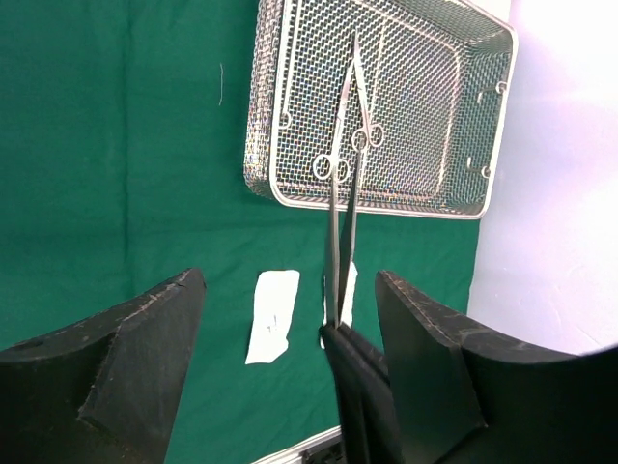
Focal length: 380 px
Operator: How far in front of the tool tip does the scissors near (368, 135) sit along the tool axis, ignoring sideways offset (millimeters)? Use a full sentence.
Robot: The approach depth from the fingertips to the scissors near (368, 135) is about 303 mm.
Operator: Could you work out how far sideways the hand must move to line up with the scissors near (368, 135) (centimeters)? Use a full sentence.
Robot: The left/right displacement of the scissors near (368, 135) relative to the tool tip is 8.4 cm to the right.
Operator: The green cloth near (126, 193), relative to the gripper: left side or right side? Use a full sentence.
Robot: Measured against the claw, the green cloth near (126, 193) lies left.
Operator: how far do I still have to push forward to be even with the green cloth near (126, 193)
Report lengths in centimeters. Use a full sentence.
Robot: Ignoring sideways offset, the green cloth near (126, 193) is ahead of the fingertips along the approach axis by 15.1 cm.
